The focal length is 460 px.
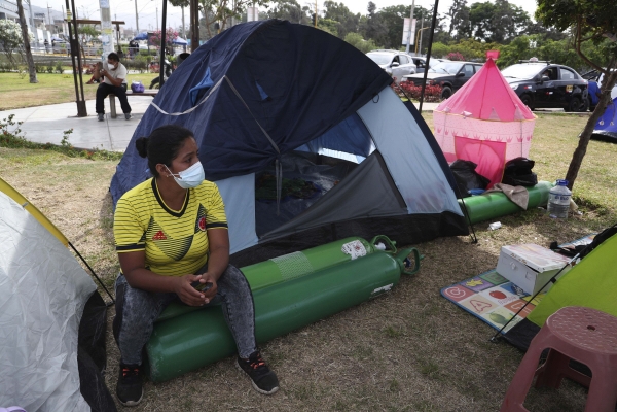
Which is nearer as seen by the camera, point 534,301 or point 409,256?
point 534,301

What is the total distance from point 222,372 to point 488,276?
88.7 inches

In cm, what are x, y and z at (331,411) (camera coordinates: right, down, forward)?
(12, 103, 230)

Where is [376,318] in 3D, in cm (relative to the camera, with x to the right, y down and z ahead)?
(46, 75, 306)

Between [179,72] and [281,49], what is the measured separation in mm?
1377

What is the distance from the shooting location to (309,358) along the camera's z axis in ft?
8.71

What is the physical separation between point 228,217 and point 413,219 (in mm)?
1722

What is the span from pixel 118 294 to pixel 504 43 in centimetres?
5583

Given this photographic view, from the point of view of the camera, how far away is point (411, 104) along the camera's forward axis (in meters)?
4.21

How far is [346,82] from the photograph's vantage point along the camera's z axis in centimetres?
380

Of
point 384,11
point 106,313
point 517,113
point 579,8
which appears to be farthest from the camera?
point 384,11

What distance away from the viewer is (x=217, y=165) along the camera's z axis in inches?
126

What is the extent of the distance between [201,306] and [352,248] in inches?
51.0

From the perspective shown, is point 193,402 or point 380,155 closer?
point 193,402

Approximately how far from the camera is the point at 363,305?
320 cm

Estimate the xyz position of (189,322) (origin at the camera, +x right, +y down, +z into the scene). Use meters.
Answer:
(-0.64, 0.63, 2.46)

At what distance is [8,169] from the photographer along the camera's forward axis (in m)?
5.99

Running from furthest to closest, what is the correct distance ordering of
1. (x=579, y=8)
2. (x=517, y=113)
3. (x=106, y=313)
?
(x=517, y=113) → (x=579, y=8) → (x=106, y=313)

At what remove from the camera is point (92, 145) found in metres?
7.41

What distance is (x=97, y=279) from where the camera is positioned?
11.2 feet

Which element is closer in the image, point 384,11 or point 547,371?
point 547,371

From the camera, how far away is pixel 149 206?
225 centimetres

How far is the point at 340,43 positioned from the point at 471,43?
42.1m
